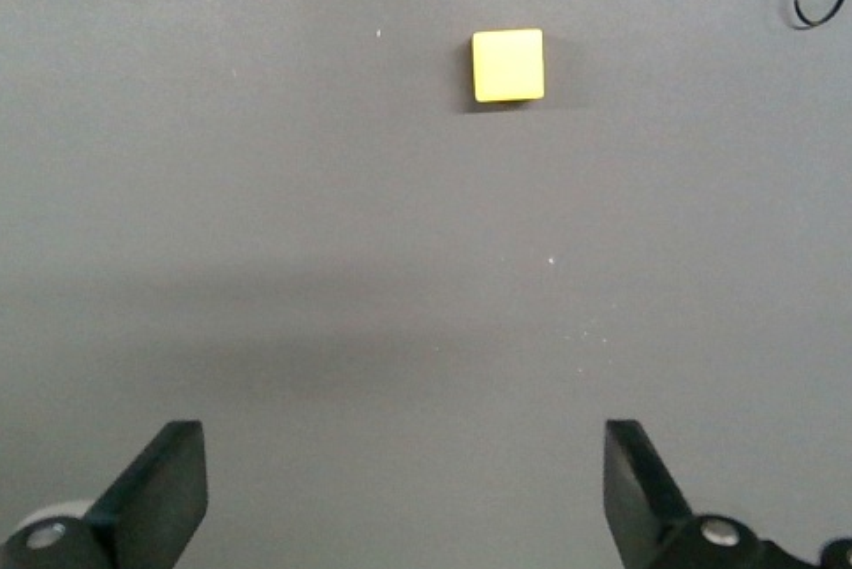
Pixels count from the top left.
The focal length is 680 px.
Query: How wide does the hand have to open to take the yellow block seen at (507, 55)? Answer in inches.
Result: Around 2.0 in across.
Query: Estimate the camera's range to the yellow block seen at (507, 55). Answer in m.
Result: The camera is 0.498 m from the yellow block seen at (507, 55).
